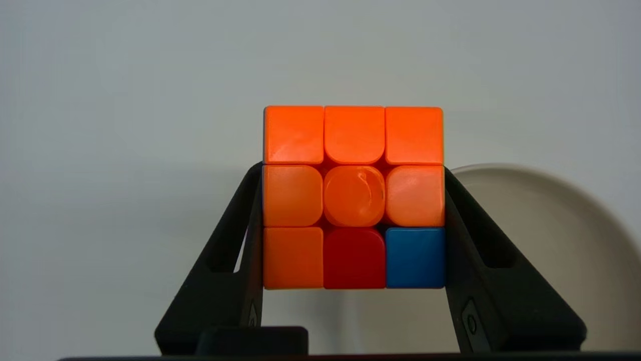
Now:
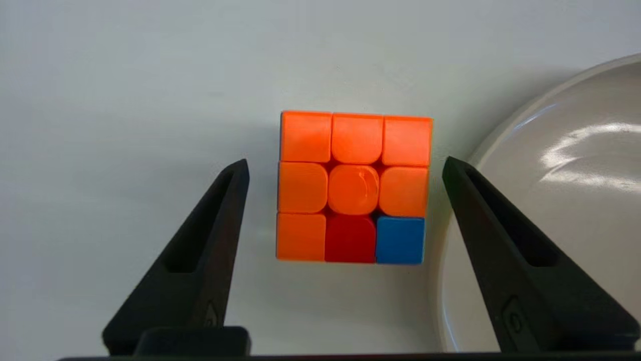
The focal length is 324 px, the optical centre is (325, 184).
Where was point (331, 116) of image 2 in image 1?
moved
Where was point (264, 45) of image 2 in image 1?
[221, 176]
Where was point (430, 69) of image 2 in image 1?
hidden
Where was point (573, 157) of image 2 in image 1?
hidden
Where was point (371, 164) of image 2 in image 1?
moved
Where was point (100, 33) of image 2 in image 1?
[119, 181]
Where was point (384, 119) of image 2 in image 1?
moved
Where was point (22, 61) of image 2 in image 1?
[72, 204]
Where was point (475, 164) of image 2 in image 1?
hidden
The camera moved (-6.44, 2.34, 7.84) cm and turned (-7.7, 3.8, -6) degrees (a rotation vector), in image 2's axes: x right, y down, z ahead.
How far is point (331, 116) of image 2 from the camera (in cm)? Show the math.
In image 1: it moved, so can't triangulate
Depth ~ 11.9 cm
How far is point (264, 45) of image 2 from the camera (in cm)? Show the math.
In image 1: (221, 176)
Lens distortion: small
Without the rotation = (221, 176) rotated by (7.7, -3.8, 6) degrees = (199, 119)
Shift in y = 119 - 45 = 74 px
Pixels from centre = 119 - 184 = -65 px
Depth = (focal length * move down - pixels from centre * move ahead) / shift = (324 * 2.34 - (-65) * 7.84) / 74 = (758.16 - (-509.6)) / 74 = 1267.76 / 74 = 17.1 cm
